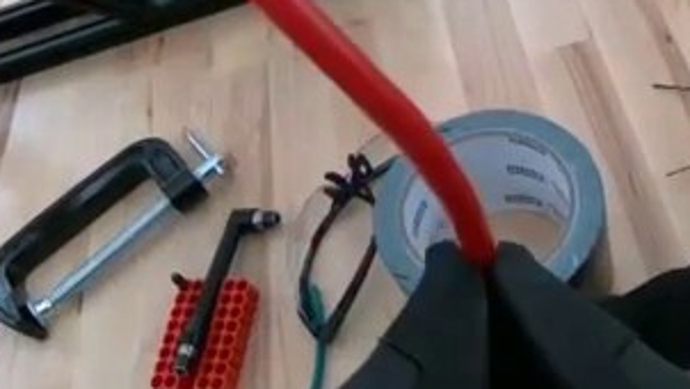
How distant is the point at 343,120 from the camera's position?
48.6 cm

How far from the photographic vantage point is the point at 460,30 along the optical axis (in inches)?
19.36

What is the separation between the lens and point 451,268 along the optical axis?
93 millimetres

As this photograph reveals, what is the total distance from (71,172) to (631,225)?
1.268 ft

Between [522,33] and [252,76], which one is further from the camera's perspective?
[252,76]

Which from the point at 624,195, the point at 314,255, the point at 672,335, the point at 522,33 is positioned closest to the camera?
the point at 672,335

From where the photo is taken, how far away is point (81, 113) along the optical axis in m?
0.582

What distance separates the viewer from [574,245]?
1.003ft

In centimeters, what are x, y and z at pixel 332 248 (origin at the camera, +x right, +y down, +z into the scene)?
(-0.6, 3.1, 43.7)

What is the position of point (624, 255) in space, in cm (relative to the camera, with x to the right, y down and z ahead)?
(14.5, 3.1, 37.2)

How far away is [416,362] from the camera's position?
6.9 cm

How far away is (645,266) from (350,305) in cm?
15.6

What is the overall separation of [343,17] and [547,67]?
162 mm

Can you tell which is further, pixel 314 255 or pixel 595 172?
pixel 314 255

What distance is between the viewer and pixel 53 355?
0.467 metres

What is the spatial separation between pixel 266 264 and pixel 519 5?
23.8 centimetres

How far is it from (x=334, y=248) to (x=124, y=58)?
0.273 metres

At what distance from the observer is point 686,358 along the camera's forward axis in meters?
0.313

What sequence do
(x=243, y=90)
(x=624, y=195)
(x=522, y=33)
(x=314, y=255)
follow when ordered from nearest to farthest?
(x=624, y=195), (x=314, y=255), (x=522, y=33), (x=243, y=90)

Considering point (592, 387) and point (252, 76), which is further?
point (252, 76)

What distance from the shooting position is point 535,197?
0.385 metres

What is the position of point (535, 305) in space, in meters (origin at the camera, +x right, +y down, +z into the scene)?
(0.021, 0.012, 0.081)

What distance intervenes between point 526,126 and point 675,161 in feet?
0.344
